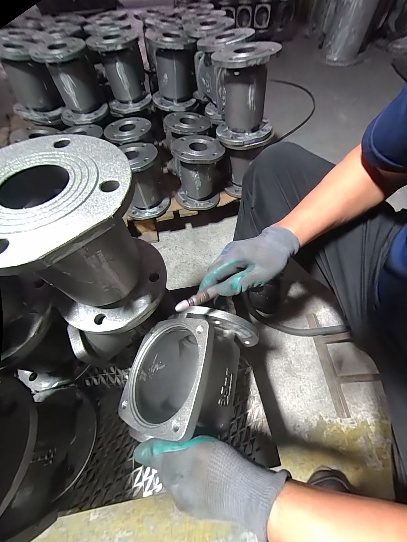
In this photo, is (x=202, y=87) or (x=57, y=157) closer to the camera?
(x=57, y=157)

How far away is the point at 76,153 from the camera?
0.233m

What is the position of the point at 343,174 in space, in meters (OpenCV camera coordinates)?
(0.226, -0.155, 0.343)

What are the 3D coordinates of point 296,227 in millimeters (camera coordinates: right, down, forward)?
(148, -70, 340)

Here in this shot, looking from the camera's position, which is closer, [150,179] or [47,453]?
[47,453]

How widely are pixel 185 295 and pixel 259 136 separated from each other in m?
0.560

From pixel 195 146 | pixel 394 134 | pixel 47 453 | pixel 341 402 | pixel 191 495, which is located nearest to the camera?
pixel 191 495

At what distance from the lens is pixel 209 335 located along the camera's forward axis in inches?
11.56

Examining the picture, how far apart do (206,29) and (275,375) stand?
113.5 centimetres

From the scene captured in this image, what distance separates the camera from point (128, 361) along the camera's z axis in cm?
50.0

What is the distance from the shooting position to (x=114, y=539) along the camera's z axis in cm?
49.1

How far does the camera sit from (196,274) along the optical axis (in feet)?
2.805

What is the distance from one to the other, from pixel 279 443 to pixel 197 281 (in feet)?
1.804

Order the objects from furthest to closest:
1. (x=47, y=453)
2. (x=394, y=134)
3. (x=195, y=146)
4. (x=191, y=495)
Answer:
(x=195, y=146), (x=47, y=453), (x=394, y=134), (x=191, y=495)

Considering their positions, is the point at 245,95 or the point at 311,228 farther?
the point at 245,95

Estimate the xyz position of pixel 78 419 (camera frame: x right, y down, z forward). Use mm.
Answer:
(-252, 299, 430)

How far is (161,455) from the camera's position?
0.240 m

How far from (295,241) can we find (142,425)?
1.110ft

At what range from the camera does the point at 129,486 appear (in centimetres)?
38.1

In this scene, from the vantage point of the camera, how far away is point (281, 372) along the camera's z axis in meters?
0.660

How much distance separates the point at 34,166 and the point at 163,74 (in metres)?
0.815

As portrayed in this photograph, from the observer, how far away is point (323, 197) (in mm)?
346

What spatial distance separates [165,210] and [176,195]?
0.105 meters
